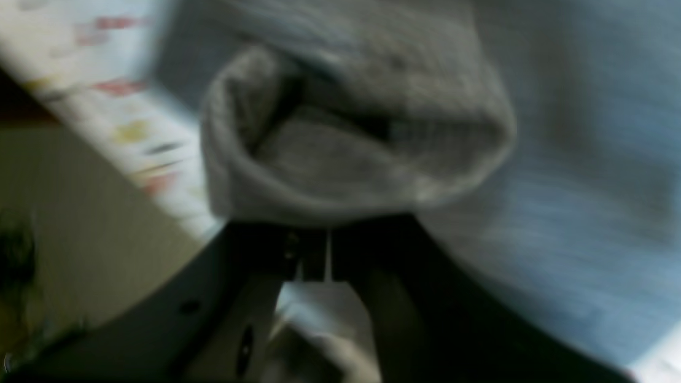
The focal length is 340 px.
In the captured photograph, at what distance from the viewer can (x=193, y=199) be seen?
0.579 feet

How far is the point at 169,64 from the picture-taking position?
163mm

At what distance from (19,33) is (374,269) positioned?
0.810ft

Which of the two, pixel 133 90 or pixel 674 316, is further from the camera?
pixel 133 90

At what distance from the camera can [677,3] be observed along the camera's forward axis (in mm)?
98

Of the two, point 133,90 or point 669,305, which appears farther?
point 133,90

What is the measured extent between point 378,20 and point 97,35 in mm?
157

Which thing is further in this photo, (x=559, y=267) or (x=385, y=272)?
(x=559, y=267)

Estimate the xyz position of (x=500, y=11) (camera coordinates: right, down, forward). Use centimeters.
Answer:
(5.1, -5.8, 11.1)

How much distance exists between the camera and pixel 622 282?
12.2cm

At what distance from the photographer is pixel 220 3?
130 mm

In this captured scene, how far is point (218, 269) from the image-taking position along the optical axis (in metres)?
0.067

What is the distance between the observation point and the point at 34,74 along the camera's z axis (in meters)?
0.183

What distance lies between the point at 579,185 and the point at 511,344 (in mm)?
90

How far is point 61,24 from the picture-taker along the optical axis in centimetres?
17.5

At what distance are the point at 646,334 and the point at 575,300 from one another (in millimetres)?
25

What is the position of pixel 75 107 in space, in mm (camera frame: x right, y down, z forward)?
(-149, -48, 180)

